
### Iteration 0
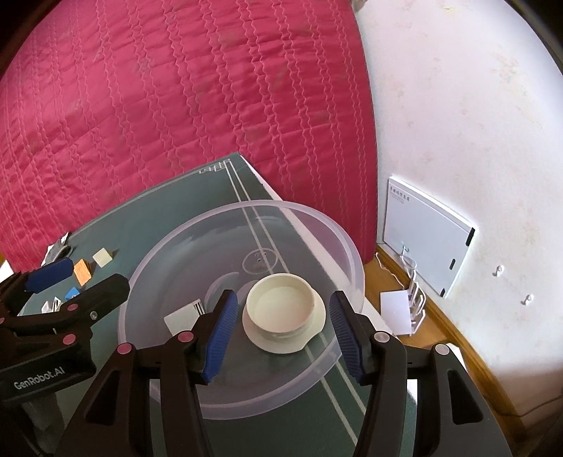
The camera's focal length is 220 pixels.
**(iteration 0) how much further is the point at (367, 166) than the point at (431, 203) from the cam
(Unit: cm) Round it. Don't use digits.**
seventeen centimetres

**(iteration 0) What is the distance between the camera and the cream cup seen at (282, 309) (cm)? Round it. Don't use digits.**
fifteen centimetres


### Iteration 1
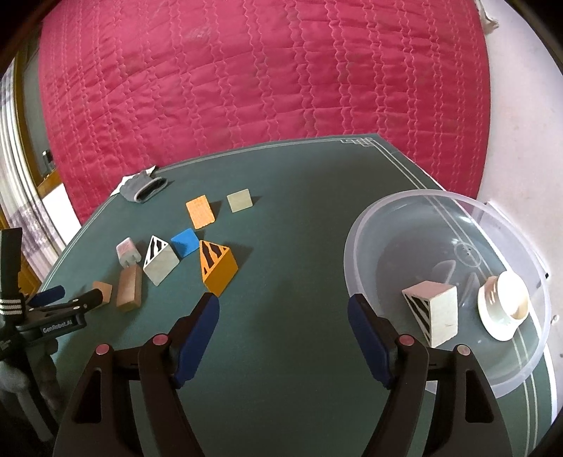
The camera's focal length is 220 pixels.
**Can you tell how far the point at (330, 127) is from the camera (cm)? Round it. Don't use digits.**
fifty-one centimetres

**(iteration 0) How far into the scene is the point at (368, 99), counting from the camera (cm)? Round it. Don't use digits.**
sixty centimetres

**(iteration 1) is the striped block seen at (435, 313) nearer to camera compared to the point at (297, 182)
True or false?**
true


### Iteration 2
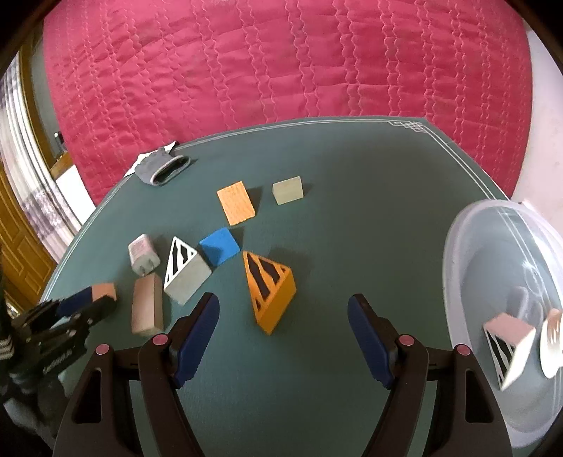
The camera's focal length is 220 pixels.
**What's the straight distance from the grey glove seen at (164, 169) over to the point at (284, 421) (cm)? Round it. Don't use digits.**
thirty-nine centimetres

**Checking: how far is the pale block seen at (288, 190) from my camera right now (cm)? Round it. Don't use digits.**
twenty-two centimetres


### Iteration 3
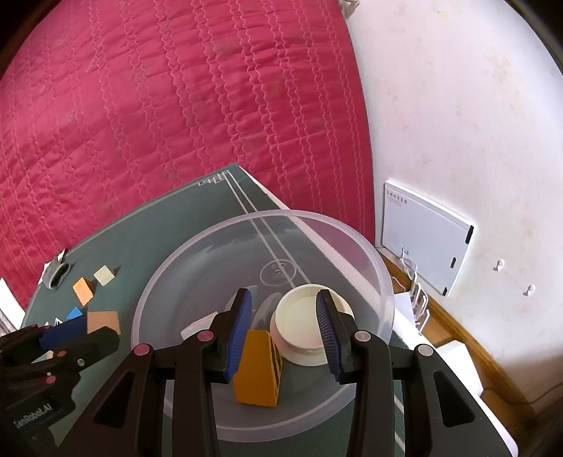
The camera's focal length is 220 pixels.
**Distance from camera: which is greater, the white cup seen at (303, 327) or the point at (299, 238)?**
the point at (299, 238)

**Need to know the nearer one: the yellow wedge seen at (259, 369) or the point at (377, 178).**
the yellow wedge seen at (259, 369)

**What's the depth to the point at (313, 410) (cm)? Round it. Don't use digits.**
nine centimetres


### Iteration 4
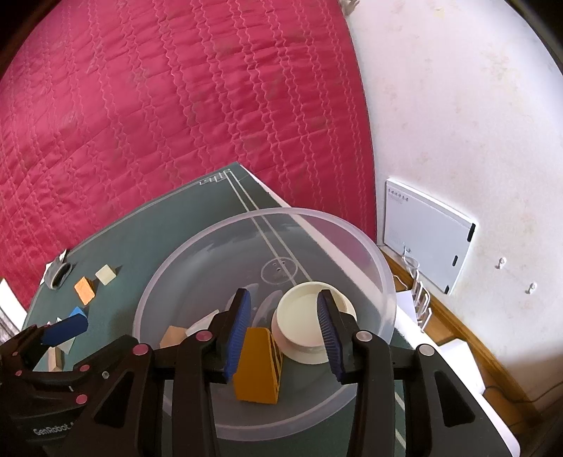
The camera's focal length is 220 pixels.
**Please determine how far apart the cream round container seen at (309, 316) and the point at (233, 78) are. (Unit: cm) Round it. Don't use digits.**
fifty-nine centimetres

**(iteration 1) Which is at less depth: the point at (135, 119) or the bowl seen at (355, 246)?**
the bowl seen at (355, 246)

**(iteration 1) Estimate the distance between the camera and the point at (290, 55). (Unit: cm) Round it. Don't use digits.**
thirty-nine centimetres

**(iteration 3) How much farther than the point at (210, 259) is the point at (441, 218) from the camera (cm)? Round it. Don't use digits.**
thirty-one centimetres

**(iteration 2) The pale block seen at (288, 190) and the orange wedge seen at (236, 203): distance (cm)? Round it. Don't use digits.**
six centimetres

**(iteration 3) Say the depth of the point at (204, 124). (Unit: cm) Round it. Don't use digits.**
fifty centimetres

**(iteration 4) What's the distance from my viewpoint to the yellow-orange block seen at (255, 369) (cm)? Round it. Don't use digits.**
twelve centimetres

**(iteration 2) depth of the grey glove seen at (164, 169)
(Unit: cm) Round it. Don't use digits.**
thirty-three centimetres

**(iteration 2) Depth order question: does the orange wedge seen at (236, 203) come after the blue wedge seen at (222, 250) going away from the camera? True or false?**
true

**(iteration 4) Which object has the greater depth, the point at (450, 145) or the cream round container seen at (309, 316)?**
the point at (450, 145)

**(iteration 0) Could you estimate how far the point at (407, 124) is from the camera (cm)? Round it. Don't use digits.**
fifty-five centimetres

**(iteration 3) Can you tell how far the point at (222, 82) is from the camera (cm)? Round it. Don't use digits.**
forty-five centimetres

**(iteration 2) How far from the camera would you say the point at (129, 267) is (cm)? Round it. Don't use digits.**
twenty-one centimetres

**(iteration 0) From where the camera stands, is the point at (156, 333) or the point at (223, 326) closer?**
the point at (223, 326)

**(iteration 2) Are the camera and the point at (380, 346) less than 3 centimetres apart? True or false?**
false

